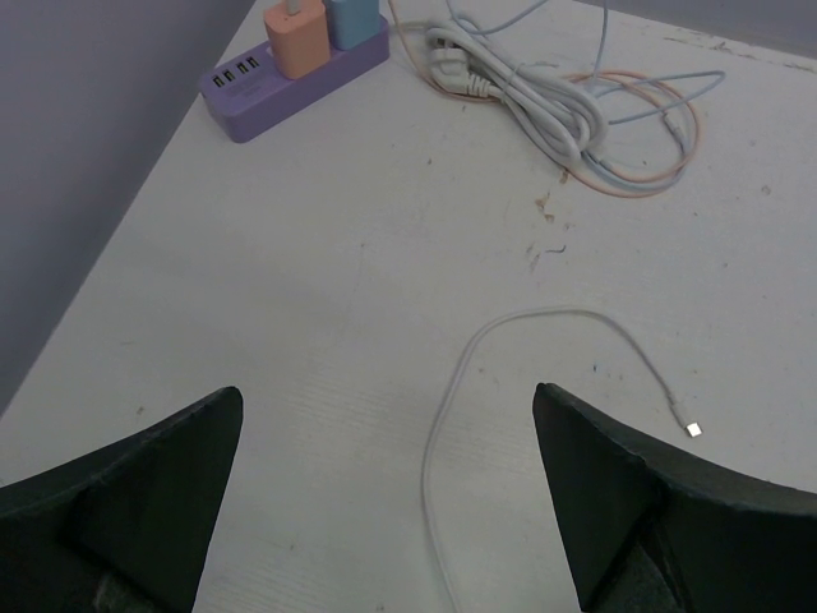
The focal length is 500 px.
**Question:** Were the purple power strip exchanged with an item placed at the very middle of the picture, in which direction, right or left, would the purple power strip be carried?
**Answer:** Right

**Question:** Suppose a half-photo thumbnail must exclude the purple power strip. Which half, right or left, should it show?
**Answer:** Right

